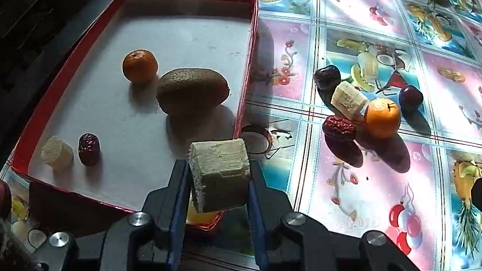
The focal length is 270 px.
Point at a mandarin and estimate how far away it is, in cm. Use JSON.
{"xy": [140, 65], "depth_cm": 25.5}
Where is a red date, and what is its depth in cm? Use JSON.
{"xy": [89, 149], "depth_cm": 21.0}
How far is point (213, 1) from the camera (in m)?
0.35
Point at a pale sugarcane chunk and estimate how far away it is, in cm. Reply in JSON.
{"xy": [57, 153], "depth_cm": 20.1}
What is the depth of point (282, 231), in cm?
7.4
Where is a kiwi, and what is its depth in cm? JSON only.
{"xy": [193, 92], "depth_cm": 21.6}
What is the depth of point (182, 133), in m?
0.23
